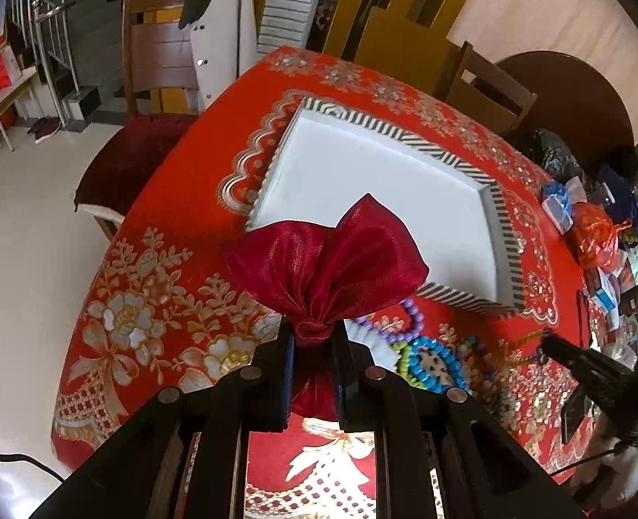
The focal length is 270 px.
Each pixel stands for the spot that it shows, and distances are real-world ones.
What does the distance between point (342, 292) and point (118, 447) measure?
93 mm

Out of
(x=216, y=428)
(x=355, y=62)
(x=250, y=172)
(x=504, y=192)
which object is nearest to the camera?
(x=216, y=428)

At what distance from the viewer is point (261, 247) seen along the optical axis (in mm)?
108

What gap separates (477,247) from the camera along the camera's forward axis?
0.322m

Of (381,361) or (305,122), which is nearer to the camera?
(381,361)

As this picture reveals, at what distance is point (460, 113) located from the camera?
55.4 centimetres

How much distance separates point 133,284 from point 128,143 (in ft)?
2.368

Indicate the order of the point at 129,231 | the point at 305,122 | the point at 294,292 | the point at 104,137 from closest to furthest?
1. the point at 294,292
2. the point at 129,231
3. the point at 305,122
4. the point at 104,137

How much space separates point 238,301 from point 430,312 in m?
0.190

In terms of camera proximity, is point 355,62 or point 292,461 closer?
point 292,461

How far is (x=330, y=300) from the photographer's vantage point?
103 mm

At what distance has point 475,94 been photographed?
2.423ft

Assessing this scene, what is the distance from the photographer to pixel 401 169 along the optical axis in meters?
0.345

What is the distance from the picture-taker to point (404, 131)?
13.22 inches

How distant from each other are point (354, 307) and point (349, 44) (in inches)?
45.50

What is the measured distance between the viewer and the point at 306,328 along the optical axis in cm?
10.0

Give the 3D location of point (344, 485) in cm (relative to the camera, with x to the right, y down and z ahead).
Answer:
(2.4, 19.0, 16.6)

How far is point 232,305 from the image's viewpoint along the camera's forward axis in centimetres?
21.3

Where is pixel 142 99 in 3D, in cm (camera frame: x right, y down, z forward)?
(-120.8, -110.6, 130.3)

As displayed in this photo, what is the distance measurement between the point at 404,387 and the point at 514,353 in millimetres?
321

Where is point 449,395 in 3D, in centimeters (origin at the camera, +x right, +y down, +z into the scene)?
(3.7, 3.8, 6.2)

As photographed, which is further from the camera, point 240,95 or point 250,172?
point 240,95
